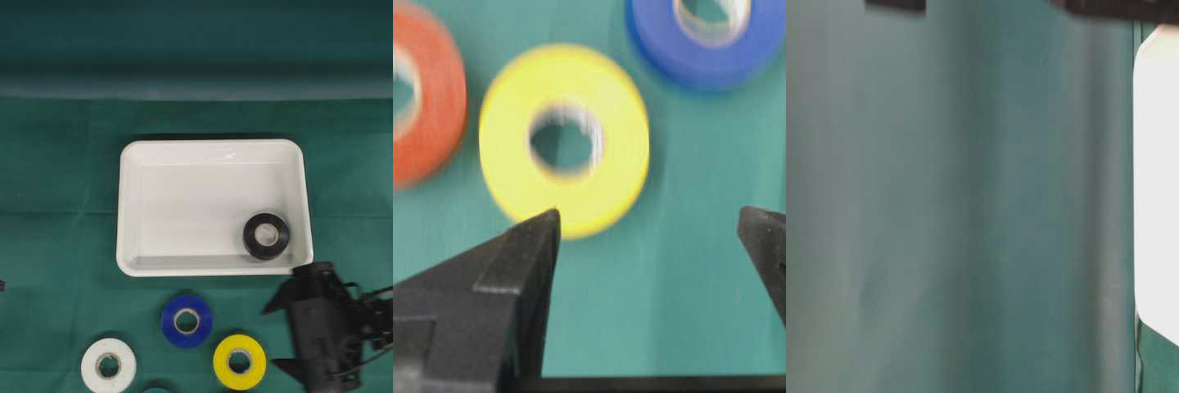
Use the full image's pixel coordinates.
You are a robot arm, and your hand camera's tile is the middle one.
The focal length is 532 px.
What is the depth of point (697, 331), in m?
0.25
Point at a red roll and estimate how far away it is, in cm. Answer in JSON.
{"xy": [435, 114], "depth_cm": 23.0}
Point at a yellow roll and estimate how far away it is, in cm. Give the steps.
Location: (623, 143)
Opposite edges: (479, 142), (649, 142)
Size in pixels = 649 − 479 = 170 px
Physical size ≈ 7.5 cm
Depth = focal length × physical size ÷ size in pixels = 532 × 7.5 ÷ 170 = 23.5 cm
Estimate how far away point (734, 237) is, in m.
0.25
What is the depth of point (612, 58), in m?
0.26
